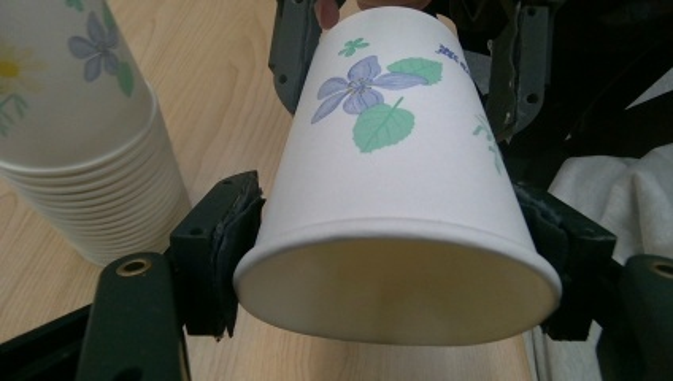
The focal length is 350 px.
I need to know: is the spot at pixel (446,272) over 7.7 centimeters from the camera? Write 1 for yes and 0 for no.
0
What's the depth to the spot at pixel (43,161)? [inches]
Depth: 5.3 inches.
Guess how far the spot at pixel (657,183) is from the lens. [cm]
25.0 centimeters, roughly.
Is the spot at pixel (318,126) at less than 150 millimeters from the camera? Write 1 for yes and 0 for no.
1
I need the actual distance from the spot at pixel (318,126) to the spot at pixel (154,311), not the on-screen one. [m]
Roughly 0.047 meters.
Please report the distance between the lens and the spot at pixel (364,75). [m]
The spot at pixel (364,75) sits about 0.081 meters away.
